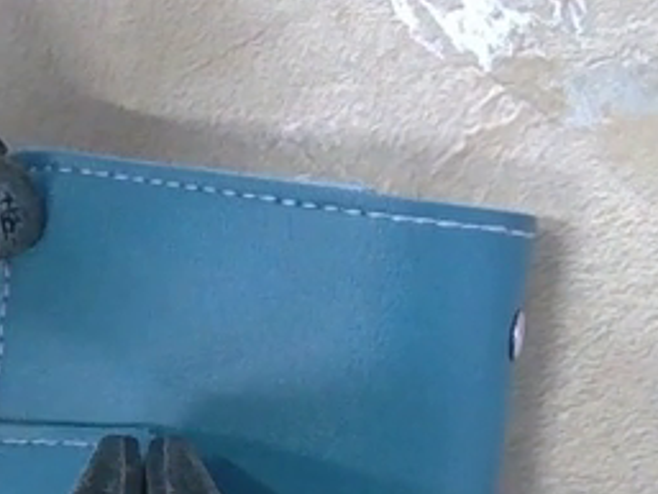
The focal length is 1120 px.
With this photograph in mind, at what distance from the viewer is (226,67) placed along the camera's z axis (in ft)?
0.546

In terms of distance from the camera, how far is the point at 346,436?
0.149m

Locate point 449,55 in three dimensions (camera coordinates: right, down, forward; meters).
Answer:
(0.015, -0.025, 0.156)

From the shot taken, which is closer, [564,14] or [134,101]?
[564,14]

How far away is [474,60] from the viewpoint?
155mm

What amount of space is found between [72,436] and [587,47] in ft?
0.286

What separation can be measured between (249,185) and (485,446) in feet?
0.154

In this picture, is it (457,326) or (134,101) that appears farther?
(134,101)

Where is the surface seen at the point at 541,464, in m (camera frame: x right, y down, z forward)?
(0.028, 0.029, 0.153)

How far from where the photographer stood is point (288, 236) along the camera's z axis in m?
0.153

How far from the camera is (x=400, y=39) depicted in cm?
15.8

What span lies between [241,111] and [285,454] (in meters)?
0.051

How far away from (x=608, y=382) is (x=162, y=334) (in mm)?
60

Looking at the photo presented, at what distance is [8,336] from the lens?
160 mm

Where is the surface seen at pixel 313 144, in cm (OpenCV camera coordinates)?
(-0.3, -1.4, 16.2)

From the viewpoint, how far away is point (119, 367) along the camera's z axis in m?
0.157

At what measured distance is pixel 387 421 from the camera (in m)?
0.148

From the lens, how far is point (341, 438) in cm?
14.9

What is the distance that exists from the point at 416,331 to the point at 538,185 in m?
0.025

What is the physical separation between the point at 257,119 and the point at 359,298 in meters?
0.033
